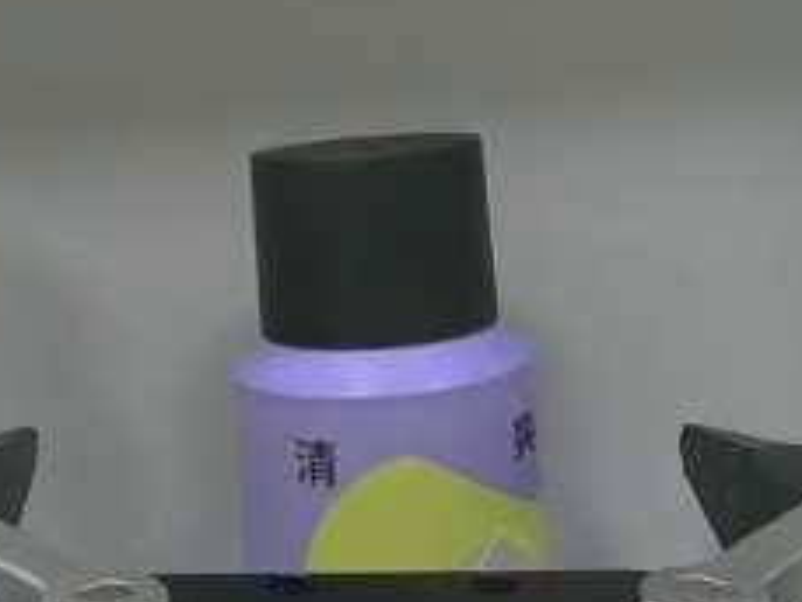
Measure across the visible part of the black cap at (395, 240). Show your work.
True size ≈ 3.2 cm
Endpoints: (256, 250), (487, 234)
Size in pixels = √((487 - 256)² + (250 - 234)²) = 232 px
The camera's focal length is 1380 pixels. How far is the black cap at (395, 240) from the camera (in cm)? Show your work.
Depth = focal length · true size / size in pixels = 1380 · 3.2 / 232 = 19.0 cm
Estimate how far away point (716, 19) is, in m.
0.235
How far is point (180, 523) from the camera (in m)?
0.249
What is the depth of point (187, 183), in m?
0.247
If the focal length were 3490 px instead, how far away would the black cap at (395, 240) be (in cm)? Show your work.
Depth = focal length · true size / size in pixels = 3490 · 3.2 / 232 = 48.1 cm
